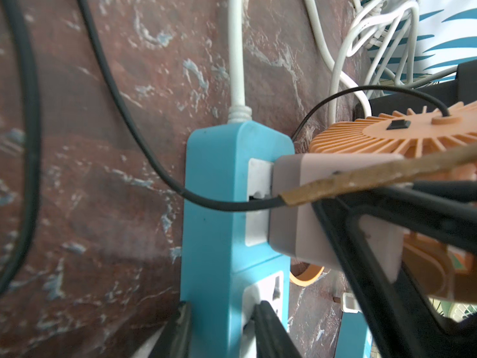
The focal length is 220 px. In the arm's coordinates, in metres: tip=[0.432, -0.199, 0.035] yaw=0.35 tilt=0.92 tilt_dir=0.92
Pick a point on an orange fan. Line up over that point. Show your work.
Orange fan: at (452, 275)
Where the gripper would land: (221, 309)
Error right in the picture ≈ 0.069 m
Error up in the picture ≈ 0.013 m
Picture right, in the arm's axes = (cos(yaw), sin(yaw)) = (cos(0.35), sin(0.35)) = (0.939, 0.343)
Picture up, in the arm's axes = (-sin(yaw), cos(yaw)) = (-0.343, 0.939)
Move = error right · picture right + error up · picture up = 0.069 · (0.939, 0.343) + 0.013 · (-0.343, 0.939) = (0.060, 0.036) m
New position = tip + move = (0.432, -0.199) + (0.060, 0.036) = (0.492, -0.163) m
Length of the move = √(0.060² + 0.036²) = 0.070 m
Lined up to begin with (within 0.02 m)? 0.070 ≥ 0.02, so no
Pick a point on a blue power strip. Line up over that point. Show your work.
Blue power strip: at (223, 265)
Where the gripper would land: (221, 309)
Error right in the picture ≈ -0.007 m
Error up in the picture ≈ 0.022 m
Picture right, in the arm's axes = (cos(yaw), sin(yaw)) = (cos(0.35), sin(0.35)) = (0.939, 0.343)
Picture up, in the arm's axes = (-sin(yaw), cos(yaw)) = (-0.343, 0.939)
Move = error right · picture right + error up · picture up = -0.007 · (0.939, 0.343) + 0.022 · (-0.343, 0.939) = (-0.014, 0.018) m
New position = tip + move = (0.432, -0.199) + (-0.014, 0.018) = (0.418, -0.181) m
Length of the move = √((-0.014)² + 0.018²) = 0.023 m
Lined up to begin with (within 0.02 m)? 0.023 ≥ 0.02, so no
